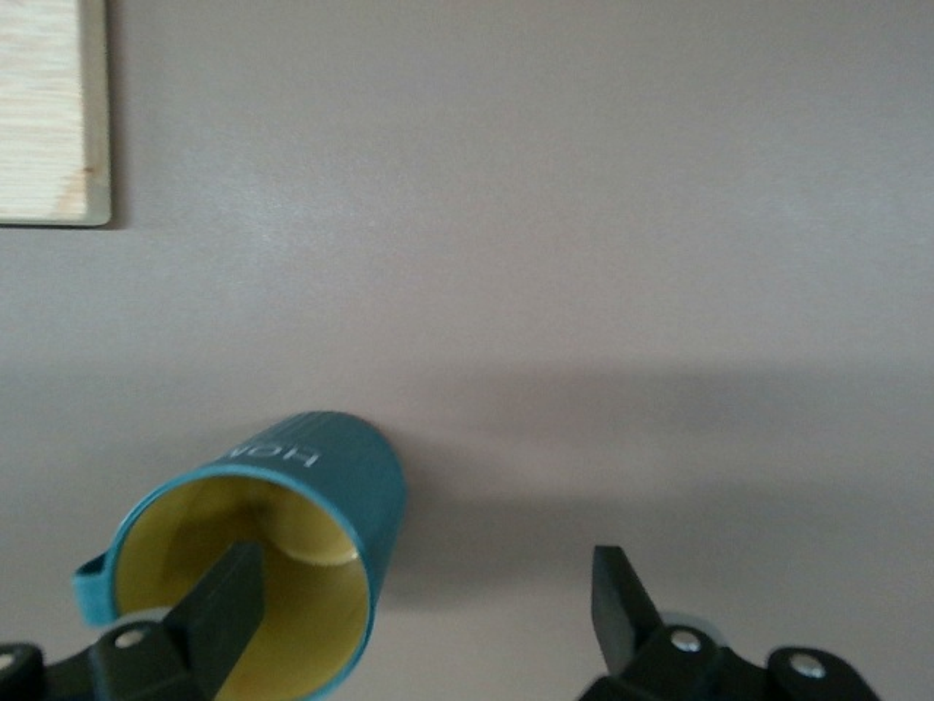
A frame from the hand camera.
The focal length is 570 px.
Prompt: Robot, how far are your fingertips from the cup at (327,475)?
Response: 4.8 cm

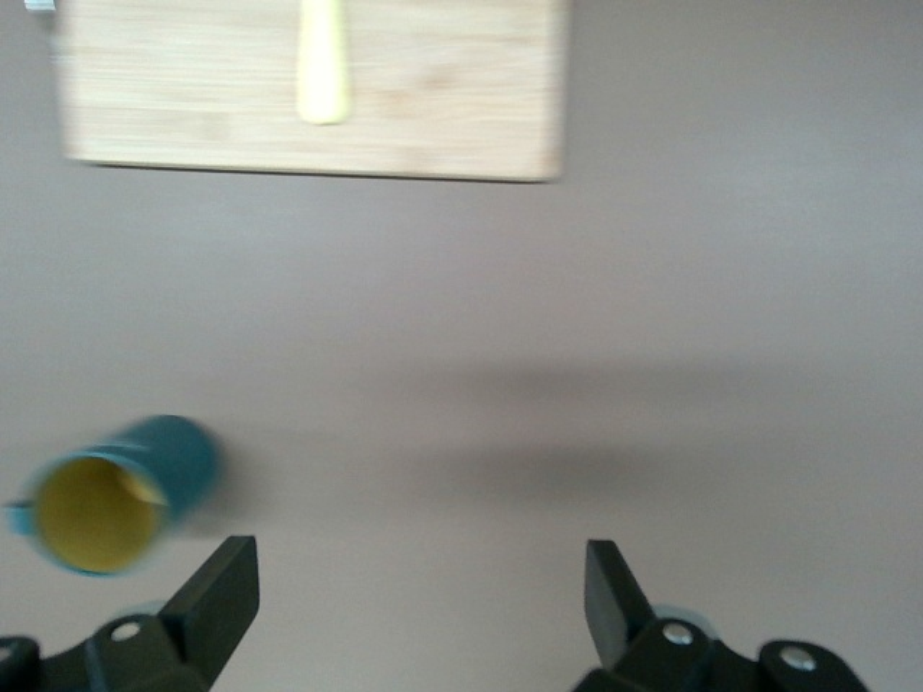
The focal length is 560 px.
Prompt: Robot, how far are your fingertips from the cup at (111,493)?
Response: 34.2 cm

